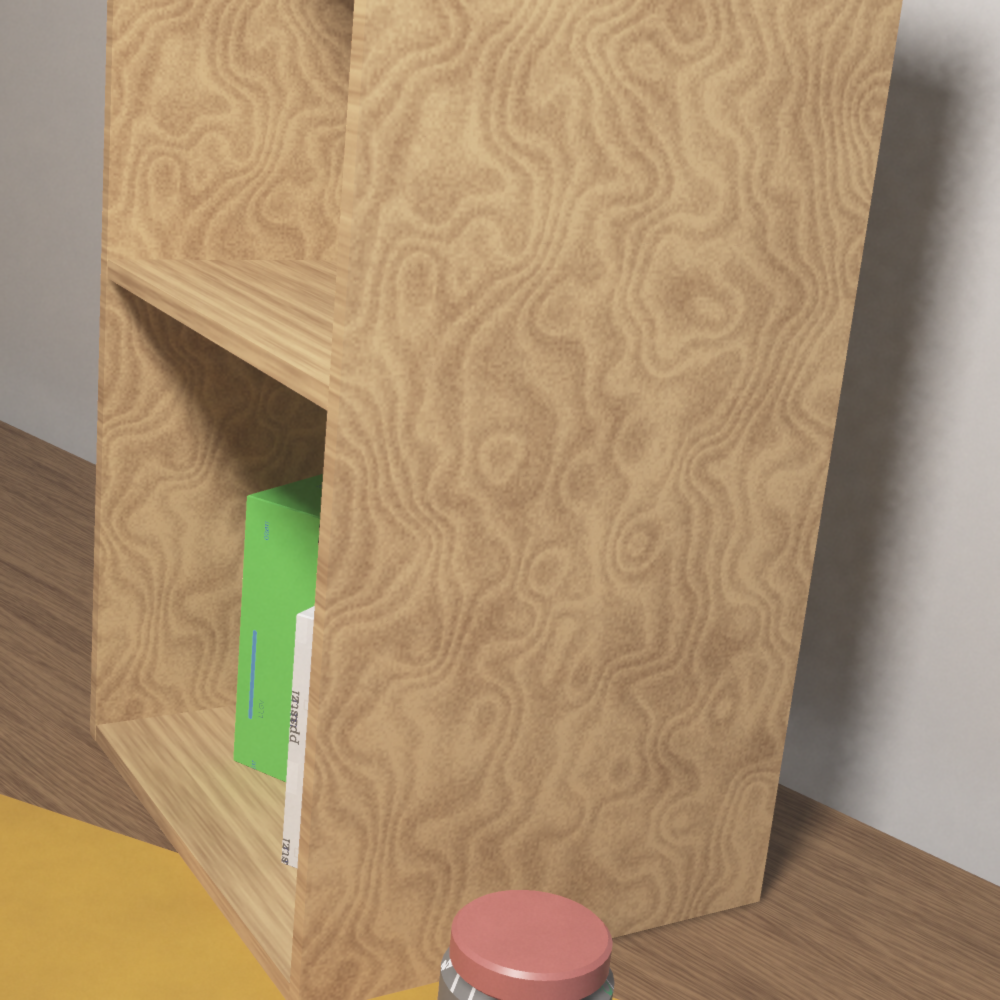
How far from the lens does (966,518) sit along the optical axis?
1040 millimetres

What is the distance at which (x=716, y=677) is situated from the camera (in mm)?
853

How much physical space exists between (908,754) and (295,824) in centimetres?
43.9

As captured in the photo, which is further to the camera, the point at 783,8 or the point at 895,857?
the point at 895,857

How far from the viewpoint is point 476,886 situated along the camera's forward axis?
2.663ft

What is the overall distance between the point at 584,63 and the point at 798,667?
567 millimetres

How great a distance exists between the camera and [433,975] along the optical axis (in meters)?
0.815

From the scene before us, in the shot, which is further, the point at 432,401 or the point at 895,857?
the point at 895,857

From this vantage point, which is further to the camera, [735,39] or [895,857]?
[895,857]

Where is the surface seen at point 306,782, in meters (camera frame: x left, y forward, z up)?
(0.088, 0.750, -0.129)

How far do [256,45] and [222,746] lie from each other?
0.423 m

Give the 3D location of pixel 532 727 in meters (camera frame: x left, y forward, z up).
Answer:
(-0.016, 0.799, -0.111)

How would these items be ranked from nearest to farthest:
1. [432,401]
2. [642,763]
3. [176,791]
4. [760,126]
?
[432,401] < [760,126] < [642,763] < [176,791]

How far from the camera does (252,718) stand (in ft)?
3.233

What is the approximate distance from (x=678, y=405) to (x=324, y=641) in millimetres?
205

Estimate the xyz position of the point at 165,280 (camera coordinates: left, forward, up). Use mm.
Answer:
(183, 899, 120)

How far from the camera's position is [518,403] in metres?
0.738

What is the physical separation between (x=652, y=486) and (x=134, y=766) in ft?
1.268

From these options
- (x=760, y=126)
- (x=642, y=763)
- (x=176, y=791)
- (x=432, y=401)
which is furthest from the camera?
(x=176, y=791)

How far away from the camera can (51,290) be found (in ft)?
5.808

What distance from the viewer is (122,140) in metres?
0.930

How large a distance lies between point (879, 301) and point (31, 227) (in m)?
1.055

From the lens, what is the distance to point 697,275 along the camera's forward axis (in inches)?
30.23
